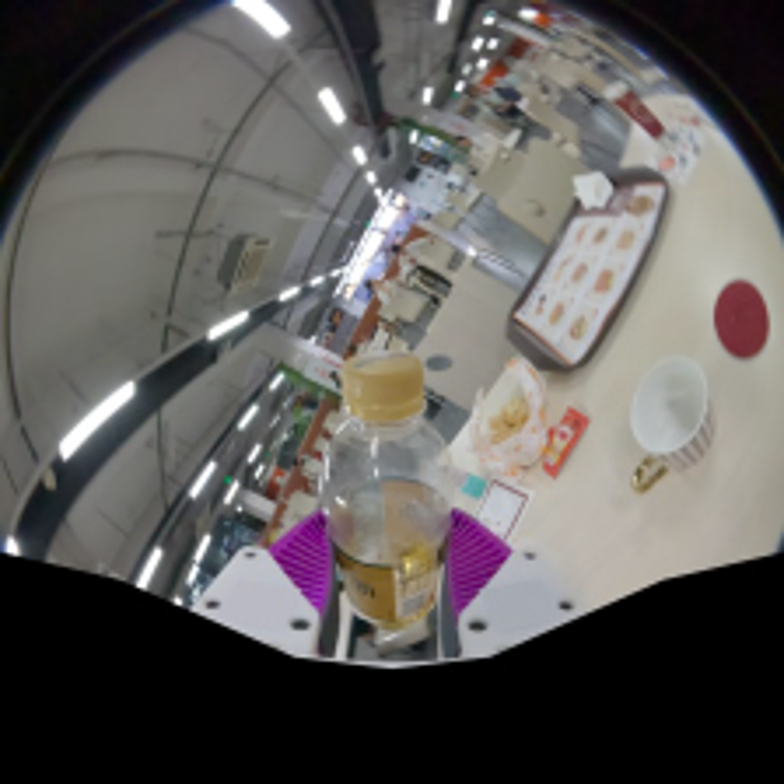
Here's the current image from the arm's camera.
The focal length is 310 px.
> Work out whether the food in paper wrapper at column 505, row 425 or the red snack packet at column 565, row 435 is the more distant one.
food in paper wrapper
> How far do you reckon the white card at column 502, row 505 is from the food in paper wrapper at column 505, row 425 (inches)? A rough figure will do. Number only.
4
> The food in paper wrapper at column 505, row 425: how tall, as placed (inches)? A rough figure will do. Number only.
2
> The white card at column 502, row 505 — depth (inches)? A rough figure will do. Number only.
15
